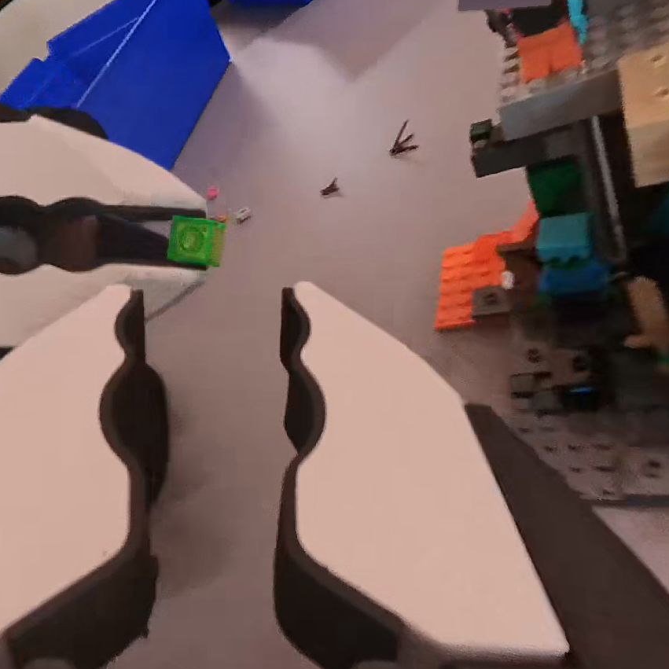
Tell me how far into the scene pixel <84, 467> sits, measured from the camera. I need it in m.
0.078 m
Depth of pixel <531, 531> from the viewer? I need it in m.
0.080 m
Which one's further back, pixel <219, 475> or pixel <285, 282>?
pixel <285, 282>
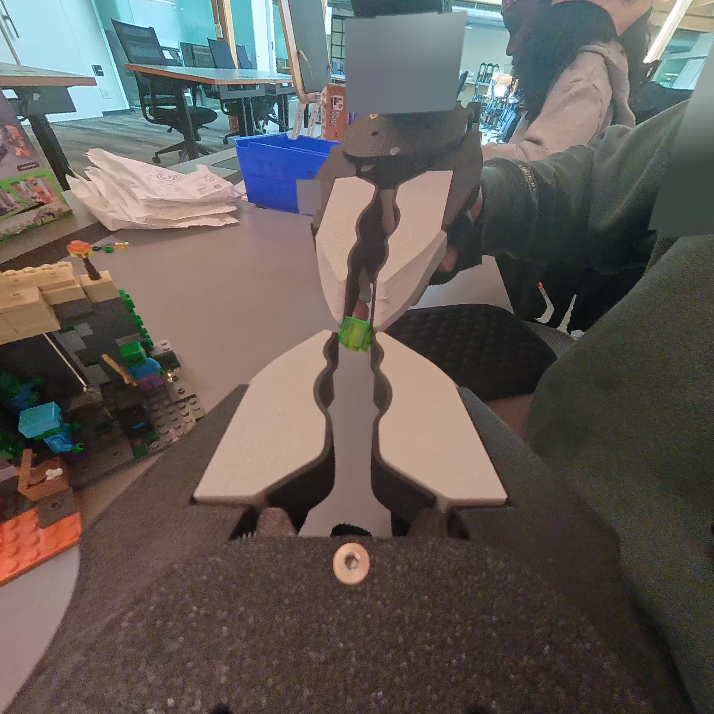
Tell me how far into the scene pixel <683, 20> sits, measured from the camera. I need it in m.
3.947 m
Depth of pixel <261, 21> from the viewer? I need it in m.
4.962 m
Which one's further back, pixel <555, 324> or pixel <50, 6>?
pixel <50, 6>
